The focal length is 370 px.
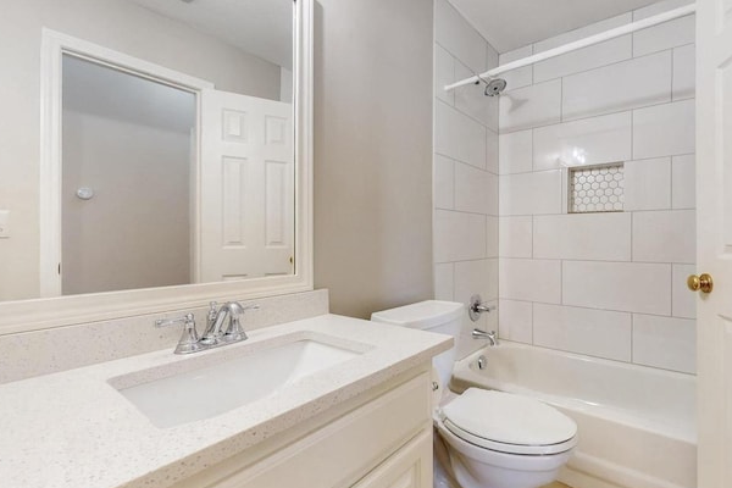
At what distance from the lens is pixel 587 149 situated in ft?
6.76

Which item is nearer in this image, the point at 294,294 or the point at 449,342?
the point at 449,342

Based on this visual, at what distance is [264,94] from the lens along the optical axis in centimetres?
117

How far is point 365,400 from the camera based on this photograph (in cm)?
73

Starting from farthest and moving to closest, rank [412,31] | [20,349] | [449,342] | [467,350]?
[467,350] > [412,31] > [449,342] > [20,349]

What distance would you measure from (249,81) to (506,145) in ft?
5.82

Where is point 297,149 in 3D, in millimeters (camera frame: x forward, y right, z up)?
(1213, -227, 313)

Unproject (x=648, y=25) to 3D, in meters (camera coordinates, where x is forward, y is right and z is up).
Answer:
(1.40, 1.11, 0.86)

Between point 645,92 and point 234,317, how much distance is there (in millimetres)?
2262

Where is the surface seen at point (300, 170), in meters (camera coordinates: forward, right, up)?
(1.22, -0.22, 0.24)

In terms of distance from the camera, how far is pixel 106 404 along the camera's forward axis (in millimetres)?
594

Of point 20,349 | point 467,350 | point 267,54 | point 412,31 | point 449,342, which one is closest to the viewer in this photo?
point 20,349

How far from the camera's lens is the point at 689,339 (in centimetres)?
179

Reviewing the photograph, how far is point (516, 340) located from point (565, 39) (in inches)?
73.4

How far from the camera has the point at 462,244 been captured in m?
2.01

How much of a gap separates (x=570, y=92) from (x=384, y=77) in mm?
1273

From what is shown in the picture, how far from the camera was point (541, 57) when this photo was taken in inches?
65.8

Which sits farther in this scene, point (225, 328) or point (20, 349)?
point (225, 328)

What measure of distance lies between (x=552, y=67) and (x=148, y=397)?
250 cm

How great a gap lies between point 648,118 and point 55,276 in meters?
2.50

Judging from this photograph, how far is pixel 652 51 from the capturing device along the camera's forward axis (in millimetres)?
1873

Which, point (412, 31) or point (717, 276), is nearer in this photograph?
point (717, 276)

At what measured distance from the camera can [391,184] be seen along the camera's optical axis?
1.56m
